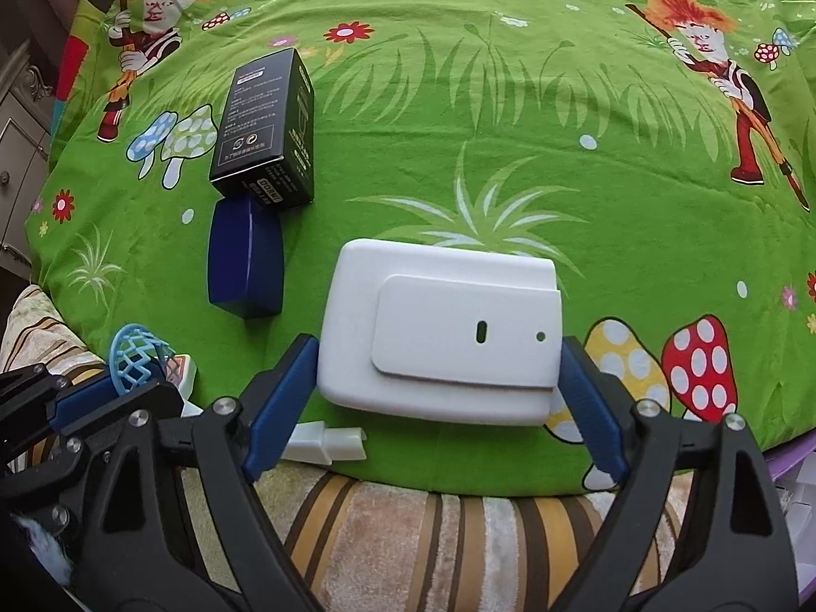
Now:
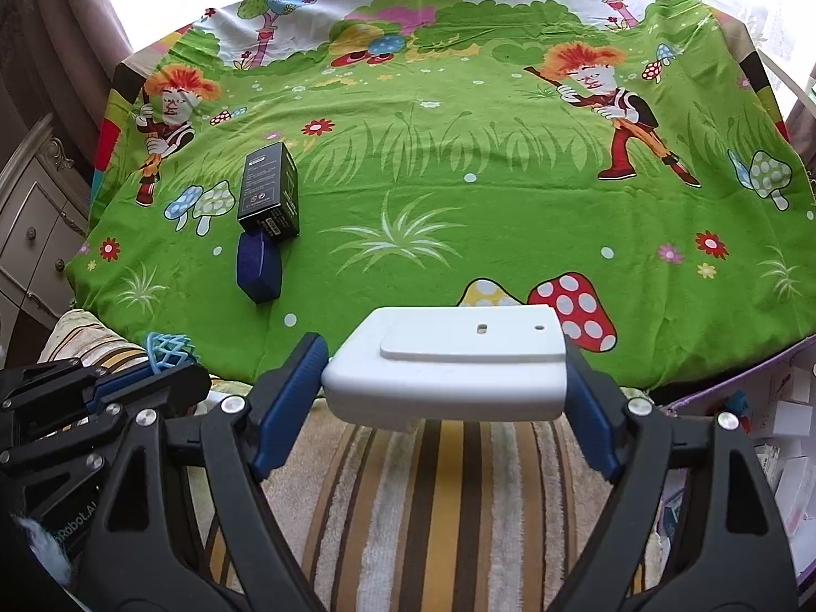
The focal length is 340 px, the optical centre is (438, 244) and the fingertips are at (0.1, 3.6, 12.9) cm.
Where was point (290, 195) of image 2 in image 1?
[300, 136]
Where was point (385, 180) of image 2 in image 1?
[458, 123]
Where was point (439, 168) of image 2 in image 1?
[541, 118]
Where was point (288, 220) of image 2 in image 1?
[296, 180]
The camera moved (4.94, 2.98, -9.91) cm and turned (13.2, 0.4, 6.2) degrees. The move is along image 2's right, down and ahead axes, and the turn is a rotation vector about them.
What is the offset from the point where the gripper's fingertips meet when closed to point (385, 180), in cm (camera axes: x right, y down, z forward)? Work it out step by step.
Match in image 1: (458, 123)
Lens distortion: small
Without the rotation = (458, 123) rotated by (-13.2, -0.4, -6.2) degrees = (446, 205)
Disparity in x = 446 − 385 = 61 px
Pixels from centre = 446 − 438 = 8 px
Depth = (focal length × move right − pixels from centre × move ahead) ÷ disparity = (340 × 4.94 − 8 × (-9.91)) ÷ 61 = (1679.6 − (-79.28)) ÷ 61 = 1758.88 ÷ 61 = 28.8 cm
Right of the camera ≈ -4.6 cm
Down from the camera ≈ -5.6 cm
Offset = (right, down, depth) − fingertips = (-4.6, -5.6, 28.8) − (0.1, 3.6, 12.9) = (-4.7, -9.2, 15.9) cm
Between the fingers? no
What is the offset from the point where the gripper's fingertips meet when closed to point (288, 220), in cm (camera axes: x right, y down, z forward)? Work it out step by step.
Match in image 1: (296, 180)
Lens distortion: small
Without the rotation = (296, 180) rotated by (-13.2, -0.4, -6.2) degrees = (293, 275)
Disparity in y = 275 − 220 = 55 px
Pixels from centre = 275 − 244 = 31 px
Depth = (focal length × move down − pixels from centre × move ahead) ÷ disparity = (340 × 2.98 − 31 × (-9.91)) ÷ 55 = (1013.2 − (-307.21)) ÷ 55 = 1320.41 ÷ 55 = 24.0 cm
Right of the camera ≈ -11.4 cm
Down from the camera ≈ -1.9 cm
Offset = (right, down, depth) − fingertips = (-11.4, -1.9, 24.0) − (0.1, 3.6, 12.9) = (-11.5, -5.5, 11.1) cm
Between the fingers? no
